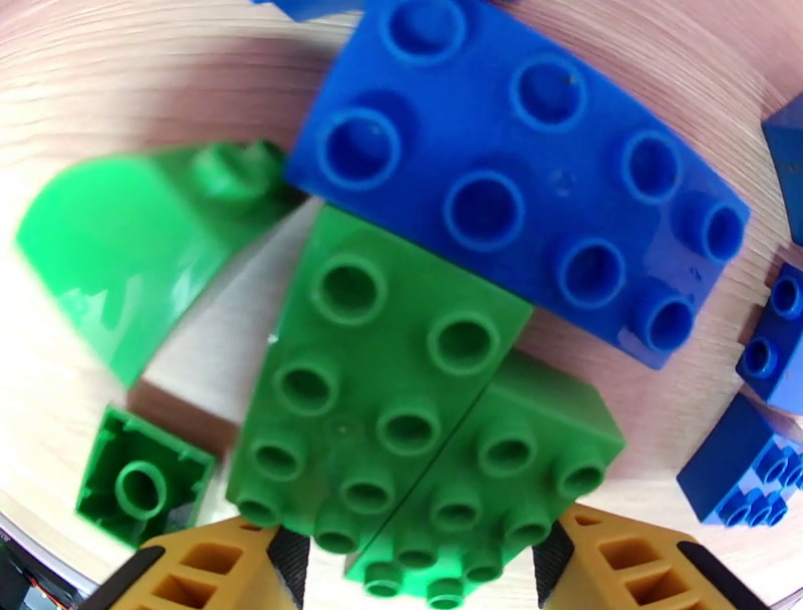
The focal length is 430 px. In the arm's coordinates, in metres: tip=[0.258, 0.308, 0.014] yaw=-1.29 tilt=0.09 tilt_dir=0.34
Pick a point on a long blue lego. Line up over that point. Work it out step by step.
Long blue lego: pixel (522, 192)
Spot straight below the gripper: (424, 526)
Offset right in the picture ≈ 0.011 m
Offset up in the picture ≈ 0.075 m
Picture right, in the arm's axes = (cos(yaw), sin(yaw)) = (cos(-1.29), sin(-1.29)) = (0.277, -0.961)
Picture up, in the arm's axes = (-sin(yaw), cos(yaw)) = (0.961, 0.277)
Move = offset right * picture right + offset up * picture up = 0.011 * (0.277, -0.961) + 0.075 * (0.961, 0.277) = (0.075, 0.010) m
Target = tip + move = (0.258, 0.308) + (0.075, 0.010) = (0.333, 0.318) m
Length of the move = sqrt(0.075^2 + 0.010^2) = 0.076 m
Lined up before moving (within 0.02 m)? 0.076 >= 0.02, so no
